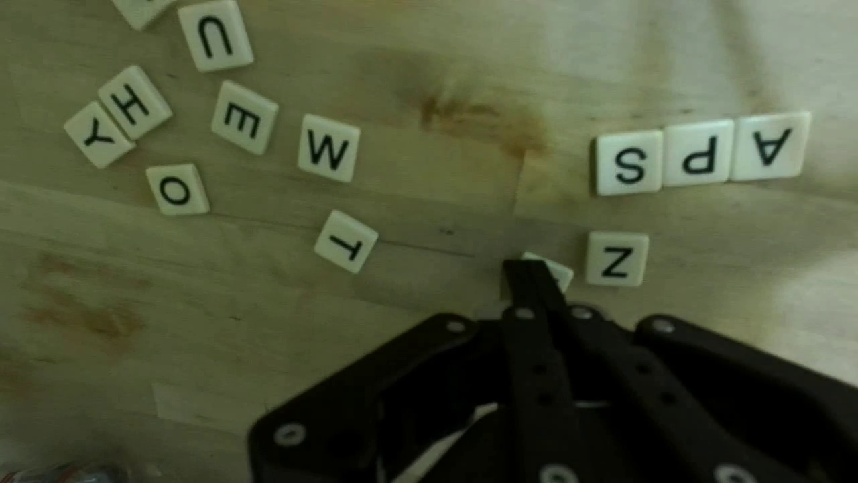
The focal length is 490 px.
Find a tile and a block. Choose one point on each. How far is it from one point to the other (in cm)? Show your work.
Tile: at (245, 111), depth ≈ 16.1 cm
Block: at (212, 22), depth ≈ 15.0 cm
Gap across the image ≈ 2.5 cm
Depth gap = 16.1 − 15.0 = 1.1 cm
Total distance = √(gap across the image² + depth gap²) = √(2.5² + 1.1²) = 2.7 cm
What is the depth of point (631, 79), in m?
0.143
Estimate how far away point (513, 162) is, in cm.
15.9
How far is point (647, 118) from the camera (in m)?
0.147
